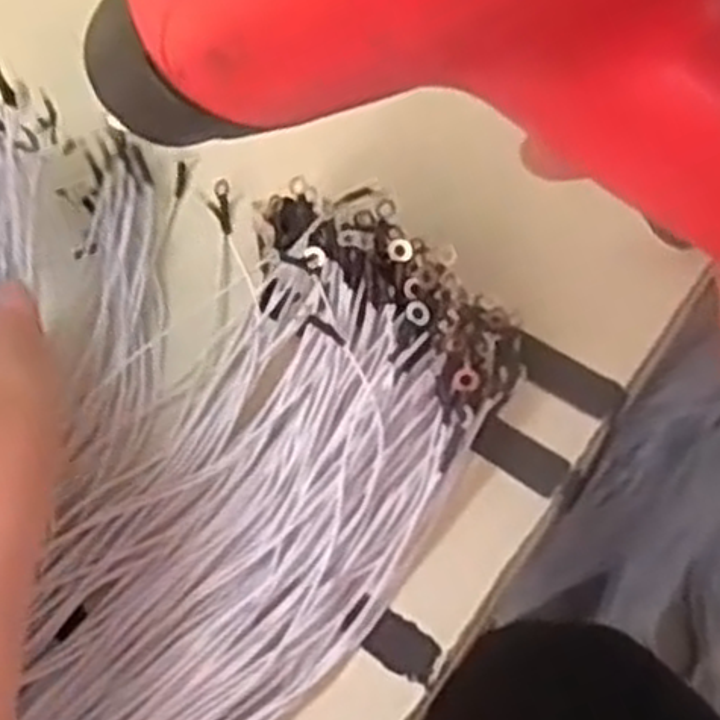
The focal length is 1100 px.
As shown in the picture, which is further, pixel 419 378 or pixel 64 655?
pixel 419 378

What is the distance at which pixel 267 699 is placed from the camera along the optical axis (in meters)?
0.327

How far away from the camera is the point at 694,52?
184 mm

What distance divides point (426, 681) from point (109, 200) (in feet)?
0.642

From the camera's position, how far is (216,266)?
0.401 meters

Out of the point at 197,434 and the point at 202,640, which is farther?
the point at 197,434

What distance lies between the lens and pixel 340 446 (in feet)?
1.155

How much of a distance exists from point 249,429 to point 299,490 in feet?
0.089

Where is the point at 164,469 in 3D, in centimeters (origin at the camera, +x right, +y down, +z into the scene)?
(-6.4, 3.6, 35.8)

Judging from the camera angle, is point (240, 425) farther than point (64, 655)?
Yes

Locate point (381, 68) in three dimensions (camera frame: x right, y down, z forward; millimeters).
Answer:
(4, -56, 208)

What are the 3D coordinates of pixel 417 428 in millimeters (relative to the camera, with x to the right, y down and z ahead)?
(17, 21, 357)

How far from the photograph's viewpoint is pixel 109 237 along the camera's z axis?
1.279 feet

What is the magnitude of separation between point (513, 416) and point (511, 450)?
13 mm

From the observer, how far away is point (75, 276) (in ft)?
1.235

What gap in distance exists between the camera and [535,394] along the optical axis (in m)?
0.379

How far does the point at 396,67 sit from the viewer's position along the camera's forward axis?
0.206 meters

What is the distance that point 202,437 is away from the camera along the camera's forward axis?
362 mm

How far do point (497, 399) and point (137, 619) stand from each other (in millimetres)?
133

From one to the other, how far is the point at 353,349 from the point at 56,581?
0.385ft
